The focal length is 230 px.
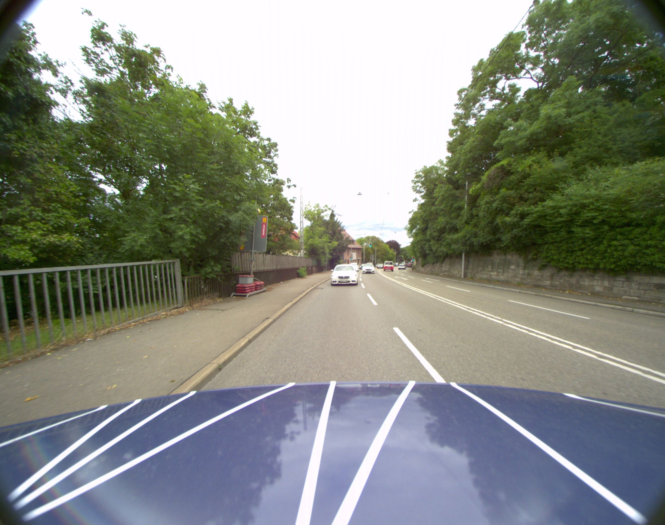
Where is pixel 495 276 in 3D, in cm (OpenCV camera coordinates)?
(1237, 87, 1789)

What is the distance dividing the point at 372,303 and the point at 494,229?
1319 centimetres

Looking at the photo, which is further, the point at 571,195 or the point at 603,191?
the point at 571,195

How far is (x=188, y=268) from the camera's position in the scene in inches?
305

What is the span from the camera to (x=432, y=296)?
11130 mm

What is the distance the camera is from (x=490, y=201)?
15430mm

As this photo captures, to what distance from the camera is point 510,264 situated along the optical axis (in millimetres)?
16302

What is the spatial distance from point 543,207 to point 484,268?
26.3 ft

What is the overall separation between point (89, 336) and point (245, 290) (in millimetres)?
5193

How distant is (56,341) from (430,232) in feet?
101

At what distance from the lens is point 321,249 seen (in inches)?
1281

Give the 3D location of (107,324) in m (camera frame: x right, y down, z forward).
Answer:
(-4.54, 1.18, 4.68)

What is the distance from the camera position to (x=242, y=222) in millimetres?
7135

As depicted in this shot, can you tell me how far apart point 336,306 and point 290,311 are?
6.00 ft

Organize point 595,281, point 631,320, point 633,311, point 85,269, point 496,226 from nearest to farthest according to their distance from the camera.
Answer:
1. point 85,269
2. point 631,320
3. point 633,311
4. point 595,281
5. point 496,226

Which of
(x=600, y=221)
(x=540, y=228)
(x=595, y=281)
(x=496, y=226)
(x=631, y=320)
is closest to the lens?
(x=631, y=320)

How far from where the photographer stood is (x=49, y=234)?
16.7ft

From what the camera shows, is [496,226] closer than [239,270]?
No

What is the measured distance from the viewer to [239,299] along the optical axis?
376 inches

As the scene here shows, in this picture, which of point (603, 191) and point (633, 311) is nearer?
point (633, 311)

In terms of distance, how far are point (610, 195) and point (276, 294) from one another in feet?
48.2

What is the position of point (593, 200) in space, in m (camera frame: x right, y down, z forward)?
(11.13, -2.79, 10.03)

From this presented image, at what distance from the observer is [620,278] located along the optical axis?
9628mm
